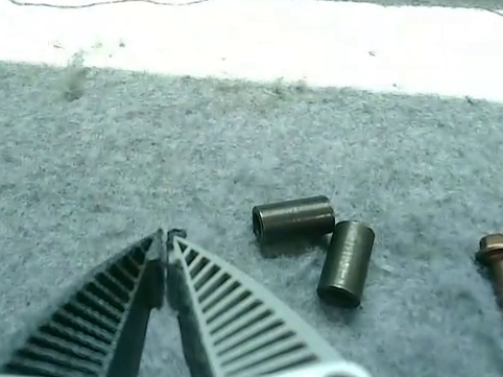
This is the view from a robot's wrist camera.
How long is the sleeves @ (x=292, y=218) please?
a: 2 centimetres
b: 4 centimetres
b
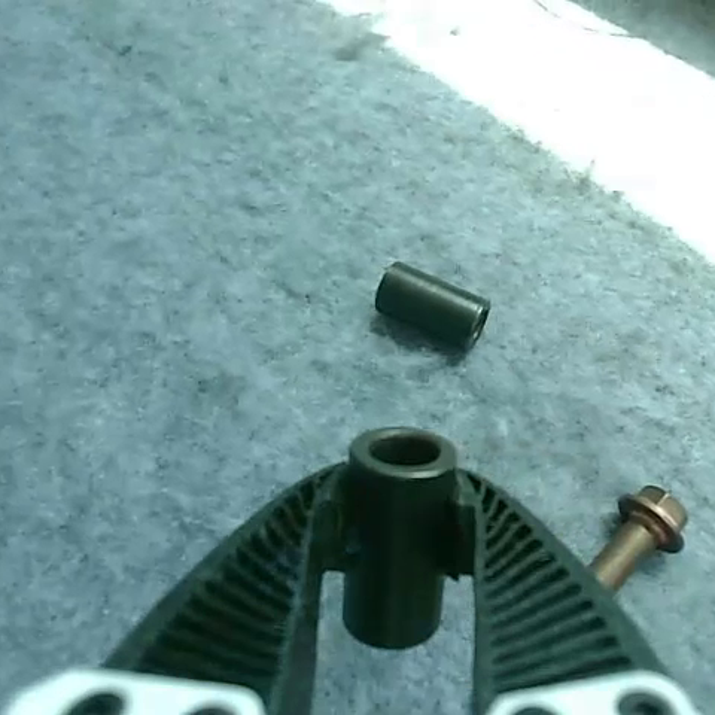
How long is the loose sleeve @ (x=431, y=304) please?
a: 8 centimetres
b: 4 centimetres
b
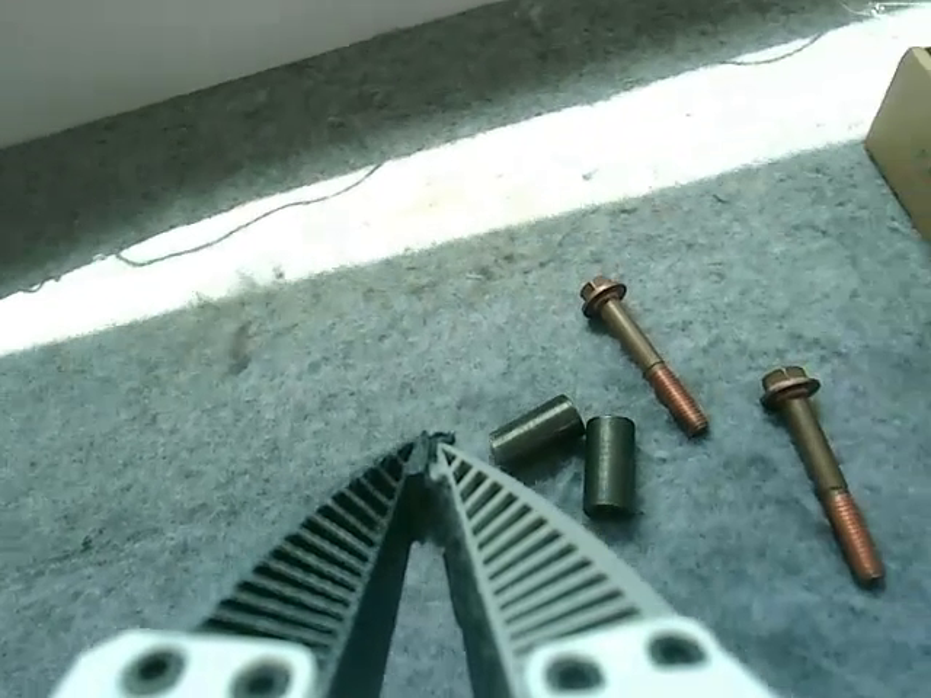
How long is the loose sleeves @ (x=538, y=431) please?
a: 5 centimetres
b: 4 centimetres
b
